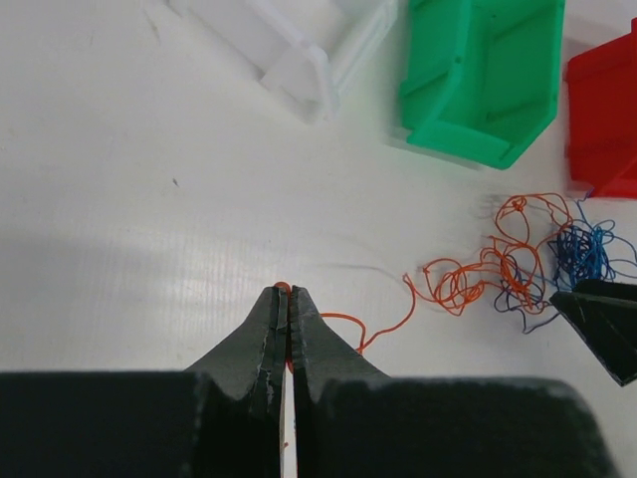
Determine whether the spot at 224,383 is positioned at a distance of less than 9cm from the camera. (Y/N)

Y

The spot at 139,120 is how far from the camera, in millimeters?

Roughly 324mm

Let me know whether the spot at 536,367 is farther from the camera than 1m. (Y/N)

N

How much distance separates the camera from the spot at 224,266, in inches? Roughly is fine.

Roughly 14in

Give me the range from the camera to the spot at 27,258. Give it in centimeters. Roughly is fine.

Roughly 29cm

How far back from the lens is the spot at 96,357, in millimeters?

Roughly 309mm

